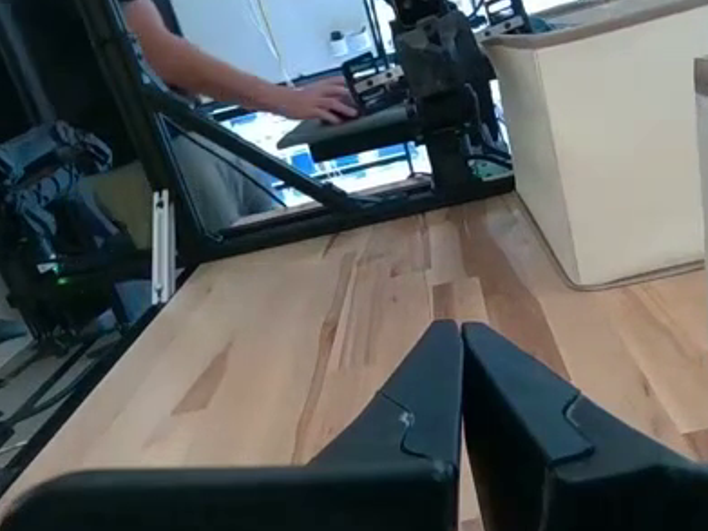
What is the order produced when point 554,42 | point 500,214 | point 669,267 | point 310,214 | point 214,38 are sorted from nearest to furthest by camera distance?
point 554,42 → point 669,267 → point 500,214 → point 310,214 → point 214,38

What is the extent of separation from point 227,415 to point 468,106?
0.449 m

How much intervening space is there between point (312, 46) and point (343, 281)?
10.498 ft

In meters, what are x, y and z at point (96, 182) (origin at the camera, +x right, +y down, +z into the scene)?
(-0.365, -0.120, 0.877)

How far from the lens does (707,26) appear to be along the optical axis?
1.209 ft

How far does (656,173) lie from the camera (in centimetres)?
41.9

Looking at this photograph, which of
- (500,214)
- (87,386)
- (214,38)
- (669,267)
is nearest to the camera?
(669,267)

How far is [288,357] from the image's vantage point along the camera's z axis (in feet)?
1.667

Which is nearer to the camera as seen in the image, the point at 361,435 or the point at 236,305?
the point at 361,435

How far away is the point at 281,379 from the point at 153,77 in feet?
1.507

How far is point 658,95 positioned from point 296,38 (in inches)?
134.55

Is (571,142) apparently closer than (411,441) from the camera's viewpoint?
No

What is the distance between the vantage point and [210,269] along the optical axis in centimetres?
79.7

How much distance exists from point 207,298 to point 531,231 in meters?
0.375

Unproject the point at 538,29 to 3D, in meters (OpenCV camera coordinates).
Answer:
(0.179, -0.228, 0.544)

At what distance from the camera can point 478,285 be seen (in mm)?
529

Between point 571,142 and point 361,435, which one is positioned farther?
point 571,142

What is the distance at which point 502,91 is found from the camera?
1.845 ft

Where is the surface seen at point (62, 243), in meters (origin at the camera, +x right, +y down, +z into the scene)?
(-0.414, -0.032, 0.884)

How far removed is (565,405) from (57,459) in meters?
0.485

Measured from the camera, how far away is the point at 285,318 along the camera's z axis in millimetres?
583

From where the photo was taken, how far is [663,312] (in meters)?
0.404

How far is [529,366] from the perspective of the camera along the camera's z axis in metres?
0.082
